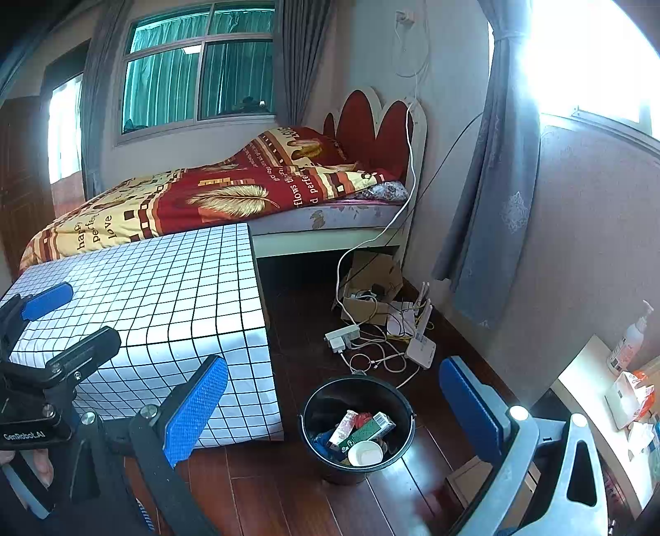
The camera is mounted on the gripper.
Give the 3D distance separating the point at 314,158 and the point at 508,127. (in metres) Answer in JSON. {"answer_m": 1.271}
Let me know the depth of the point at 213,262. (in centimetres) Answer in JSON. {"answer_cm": 58.3}
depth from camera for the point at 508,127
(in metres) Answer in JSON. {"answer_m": 0.438}
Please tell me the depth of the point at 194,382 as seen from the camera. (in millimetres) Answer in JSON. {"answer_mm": 87}
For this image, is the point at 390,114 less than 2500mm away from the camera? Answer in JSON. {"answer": true}
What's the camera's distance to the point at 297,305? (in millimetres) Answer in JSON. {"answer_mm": 1166}
